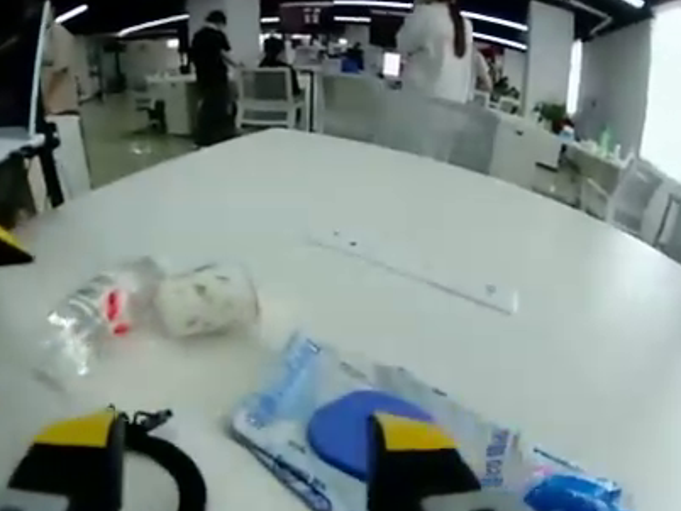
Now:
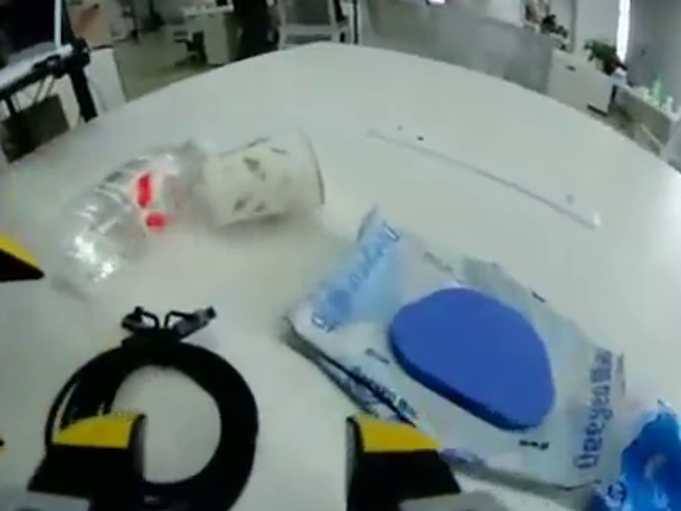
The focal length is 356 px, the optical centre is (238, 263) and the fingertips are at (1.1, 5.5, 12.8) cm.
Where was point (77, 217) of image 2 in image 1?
[53, 325]
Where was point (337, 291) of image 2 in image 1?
[266, 397]
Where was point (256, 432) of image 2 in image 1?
[205, 504]
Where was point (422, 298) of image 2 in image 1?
[335, 400]
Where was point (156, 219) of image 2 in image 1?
[122, 327]
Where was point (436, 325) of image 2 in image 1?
[345, 421]
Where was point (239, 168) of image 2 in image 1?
[190, 291]
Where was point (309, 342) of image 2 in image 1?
[244, 436]
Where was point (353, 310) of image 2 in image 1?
[278, 411]
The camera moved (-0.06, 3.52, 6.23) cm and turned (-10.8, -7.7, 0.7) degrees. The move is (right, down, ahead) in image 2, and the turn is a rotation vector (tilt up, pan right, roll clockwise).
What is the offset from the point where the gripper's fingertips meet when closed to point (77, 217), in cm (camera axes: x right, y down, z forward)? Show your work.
In image 1: (53, 325)
Lens distortion: too large to triangulate
Estimated depth ≈ 24.0 cm
Right of the camera ≈ -11.8 cm
Down from the camera ≈ -3.4 cm
Offset = (right, down, depth) - fingertips = (-11.8, -3.4, 24.0) - (1.1, 5.5, 12.8) = (-12.9, -8.9, 11.2) cm
Between the fingers? no
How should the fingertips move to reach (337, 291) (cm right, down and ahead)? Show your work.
In image 1: (266, 397)
Lens distortion: too large to triangulate
Estimated depth ≈ 19.7 cm
Right of the camera ≈ 5.7 cm
Down from the camera ≈ 1.6 cm
Offset = (right, down, depth) - fingertips = (5.7, 1.6, 19.7) - (1.1, 5.5, 12.8) = (4.6, -3.9, 6.9) cm
Between the fingers? no
